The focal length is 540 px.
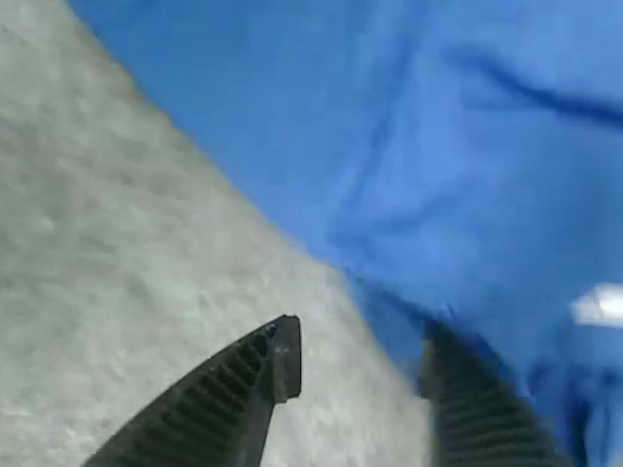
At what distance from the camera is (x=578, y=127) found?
177 millimetres

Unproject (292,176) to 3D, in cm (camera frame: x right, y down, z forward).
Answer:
(-0.6, -1.8, 17.3)

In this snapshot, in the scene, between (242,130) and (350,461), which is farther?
(350,461)

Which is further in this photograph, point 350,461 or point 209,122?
point 350,461

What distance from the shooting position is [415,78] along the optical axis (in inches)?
6.68

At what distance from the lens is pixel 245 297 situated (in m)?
0.182

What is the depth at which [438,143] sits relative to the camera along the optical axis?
17.4 centimetres

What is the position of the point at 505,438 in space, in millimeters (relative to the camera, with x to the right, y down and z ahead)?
(32, 34, 88)

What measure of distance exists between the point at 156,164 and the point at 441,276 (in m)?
0.099

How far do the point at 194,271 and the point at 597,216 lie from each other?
0.138 meters

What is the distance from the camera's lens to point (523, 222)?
0.181 metres

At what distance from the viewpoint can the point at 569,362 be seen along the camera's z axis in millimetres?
187

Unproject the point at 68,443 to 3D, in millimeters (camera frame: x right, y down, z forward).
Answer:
(-83, 72, 189)

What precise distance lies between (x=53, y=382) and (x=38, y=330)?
0.062 ft

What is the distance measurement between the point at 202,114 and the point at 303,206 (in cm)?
4.2

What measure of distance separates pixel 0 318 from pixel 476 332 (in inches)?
6.11

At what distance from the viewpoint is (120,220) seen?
0.569ft

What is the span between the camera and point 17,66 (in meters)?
0.162

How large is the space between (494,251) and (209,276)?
0.096 meters

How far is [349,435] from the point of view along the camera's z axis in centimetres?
19.6
